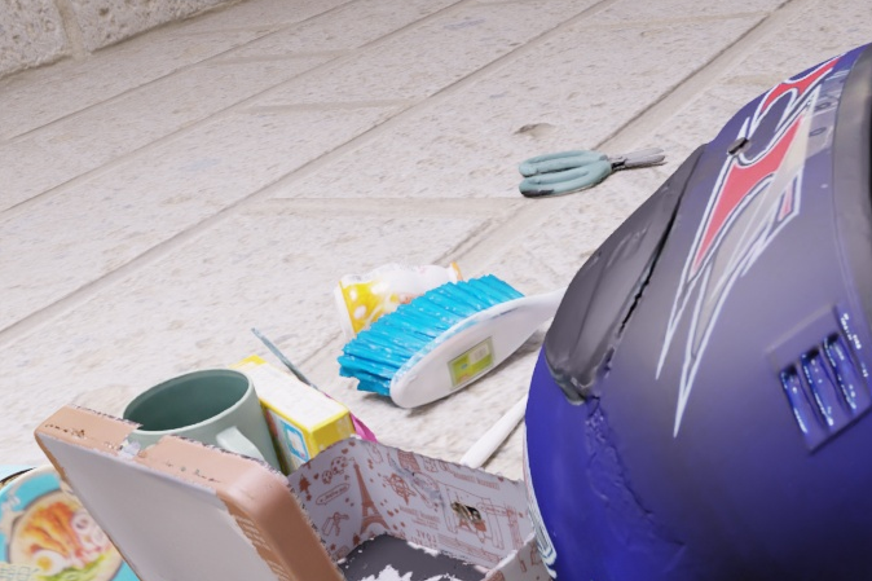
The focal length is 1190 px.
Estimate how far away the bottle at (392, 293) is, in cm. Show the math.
Edges: (342, 324), (456, 264)
True size across the view ≈ 11.0 cm
Size in the image = √((456 - 342)² + (324 - 264)²) = 129 px
Distance = focal length · true size / size in the image = 1190 · 11.0 / 129 = 101.5 cm
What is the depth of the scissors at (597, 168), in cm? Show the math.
Edges: (521, 181), (665, 154)
True size across the view ≈ 16.1 cm
Size in the image = √((665 - 521)² + (181 - 154)²) = 147 px
Distance = focal length · true size / size in the image = 1190 · 16.1 / 147 = 130.3 cm
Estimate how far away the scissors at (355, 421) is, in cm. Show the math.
Edges: (252, 328), (373, 440)
True size across the view ≈ 11.1 cm
Size in the image = √((373 - 252)² + (440 - 328)²) = 165 px
Distance = focal length · true size / size in the image = 1190 · 11.1 / 165 = 80.1 cm
